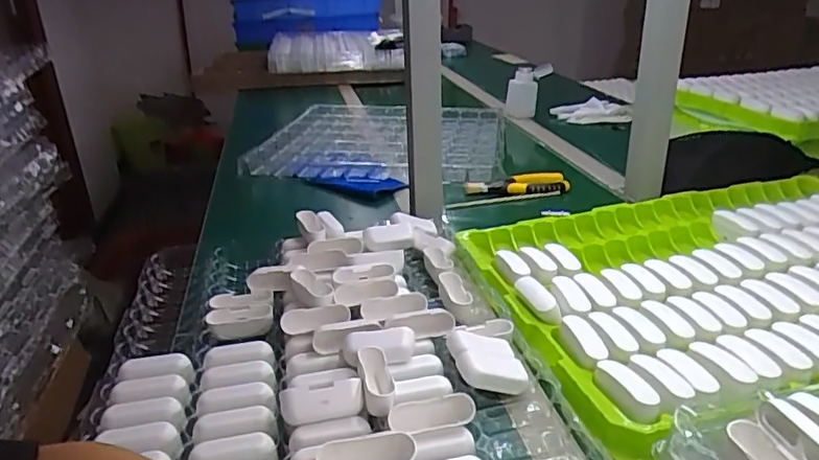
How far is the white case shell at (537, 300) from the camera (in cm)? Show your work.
Edges: (519, 277), (559, 322)
Actual size ~ 6.1 cm
Size in the image = sqrt((559 - 519)**2 + (322 - 277)**2) = 60 px
Focal length ~ 590 px
Distance = focal length * actual size / size in the image = 590 * 6.1 / 60 = 60.0 cm
